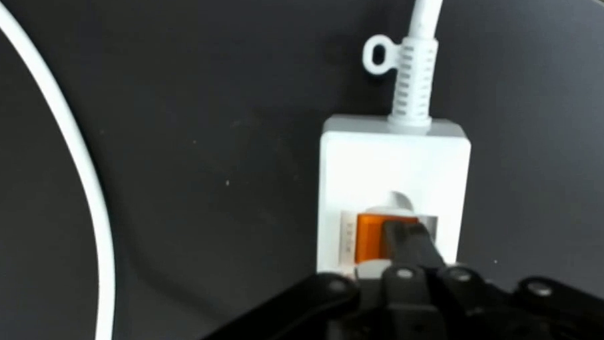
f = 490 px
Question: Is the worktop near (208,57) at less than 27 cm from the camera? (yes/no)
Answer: Yes.

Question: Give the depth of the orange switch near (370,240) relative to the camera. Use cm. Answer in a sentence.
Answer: The z-distance from the camera to the orange switch near (370,240) is 16.9 cm.

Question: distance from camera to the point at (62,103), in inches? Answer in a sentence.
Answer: The distance between the lens and the point at (62,103) is 8.2 in.

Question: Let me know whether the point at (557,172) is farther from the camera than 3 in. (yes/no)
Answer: Yes.

